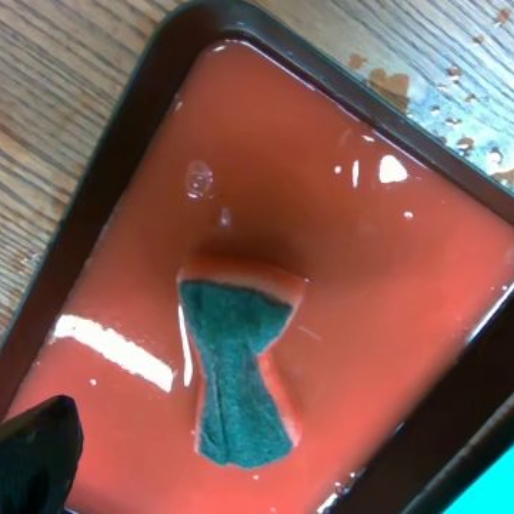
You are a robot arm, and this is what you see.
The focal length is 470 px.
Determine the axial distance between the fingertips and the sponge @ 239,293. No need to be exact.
9 cm
